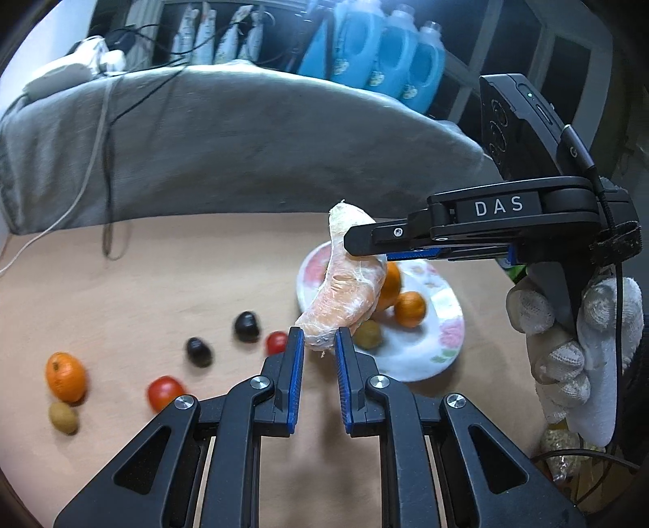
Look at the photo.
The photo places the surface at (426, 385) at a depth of 7.9 in.
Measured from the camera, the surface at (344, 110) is 10.2 in away.
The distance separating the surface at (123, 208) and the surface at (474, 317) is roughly 19.1 in.
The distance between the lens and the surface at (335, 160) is 12.2 in.
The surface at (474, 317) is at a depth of 11.3 in.
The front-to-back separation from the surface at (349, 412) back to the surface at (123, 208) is 6.7 in.
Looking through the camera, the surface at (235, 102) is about 8.4 in away.
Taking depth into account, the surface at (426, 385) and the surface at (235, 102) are 13.6 in apart.
